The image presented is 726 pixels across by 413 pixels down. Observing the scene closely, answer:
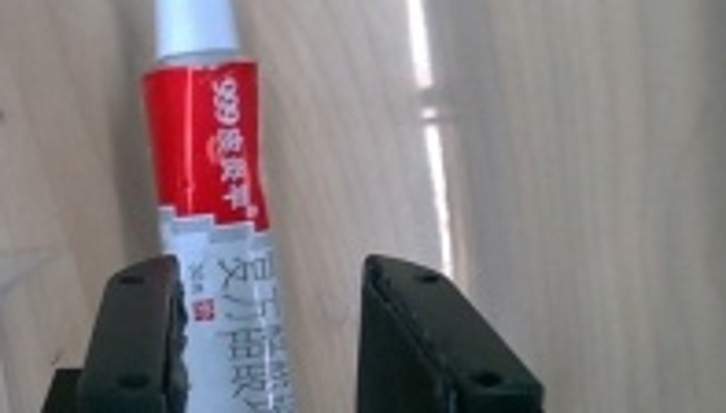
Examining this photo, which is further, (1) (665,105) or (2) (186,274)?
(1) (665,105)

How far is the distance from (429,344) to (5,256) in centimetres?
9.6

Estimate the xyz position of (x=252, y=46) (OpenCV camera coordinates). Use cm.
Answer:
(-2.2, -3.1, 15.7)

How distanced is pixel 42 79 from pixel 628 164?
0.120m

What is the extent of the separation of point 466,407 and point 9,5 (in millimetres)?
116

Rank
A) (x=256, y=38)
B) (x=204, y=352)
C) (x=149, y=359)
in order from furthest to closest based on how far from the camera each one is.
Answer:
1. (x=256, y=38)
2. (x=204, y=352)
3. (x=149, y=359)

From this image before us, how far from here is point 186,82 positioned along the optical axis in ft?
0.430

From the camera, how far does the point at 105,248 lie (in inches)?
5.88

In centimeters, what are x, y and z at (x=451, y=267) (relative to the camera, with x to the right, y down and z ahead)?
(1.7, 1.3, 17.0)

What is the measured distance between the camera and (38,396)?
0.146 m

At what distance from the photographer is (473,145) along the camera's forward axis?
0.170m

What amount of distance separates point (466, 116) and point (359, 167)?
0.024m

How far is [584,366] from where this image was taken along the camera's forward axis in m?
0.179

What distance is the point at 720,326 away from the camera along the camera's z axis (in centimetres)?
18.7

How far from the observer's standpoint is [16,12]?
14.4cm

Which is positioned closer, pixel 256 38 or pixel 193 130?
pixel 193 130

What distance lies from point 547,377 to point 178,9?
0.350 ft

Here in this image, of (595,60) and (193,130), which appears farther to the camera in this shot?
(595,60)

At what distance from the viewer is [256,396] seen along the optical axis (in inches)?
4.49

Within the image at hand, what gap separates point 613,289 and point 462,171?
0.137 ft

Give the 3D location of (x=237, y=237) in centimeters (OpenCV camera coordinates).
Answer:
(-2.1, 0.5, 13.0)

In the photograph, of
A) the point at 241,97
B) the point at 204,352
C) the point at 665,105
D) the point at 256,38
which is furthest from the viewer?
the point at 665,105

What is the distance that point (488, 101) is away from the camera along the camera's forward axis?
17.0 cm
